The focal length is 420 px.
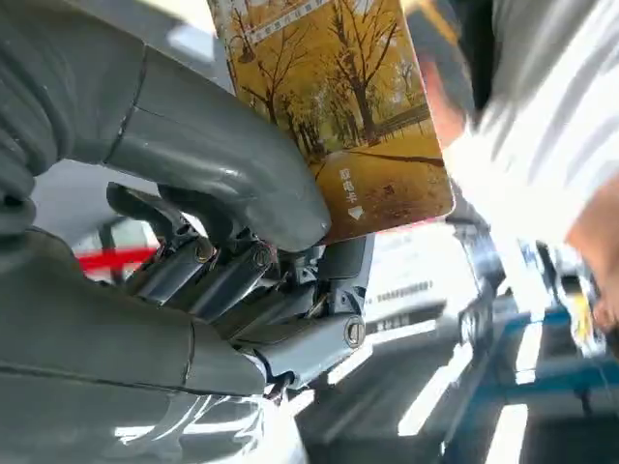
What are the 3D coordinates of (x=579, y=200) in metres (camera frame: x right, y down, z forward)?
(0.462, -0.054, 0.691)

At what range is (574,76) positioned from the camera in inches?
25.21

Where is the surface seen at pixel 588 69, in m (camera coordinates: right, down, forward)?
(0.438, -0.256, 0.635)

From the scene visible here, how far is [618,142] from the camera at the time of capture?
673 mm

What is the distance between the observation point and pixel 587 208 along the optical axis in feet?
2.297

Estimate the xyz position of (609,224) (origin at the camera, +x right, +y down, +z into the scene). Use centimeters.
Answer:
(50.8, -1.2, 68.1)

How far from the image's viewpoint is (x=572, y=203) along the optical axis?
2.271 ft

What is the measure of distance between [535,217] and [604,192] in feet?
0.405

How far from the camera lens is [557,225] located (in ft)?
2.324

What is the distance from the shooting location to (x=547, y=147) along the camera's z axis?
2.183ft

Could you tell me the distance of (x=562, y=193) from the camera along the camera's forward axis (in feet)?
2.257

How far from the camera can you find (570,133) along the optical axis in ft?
2.168

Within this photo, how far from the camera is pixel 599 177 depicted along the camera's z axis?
0.682 meters
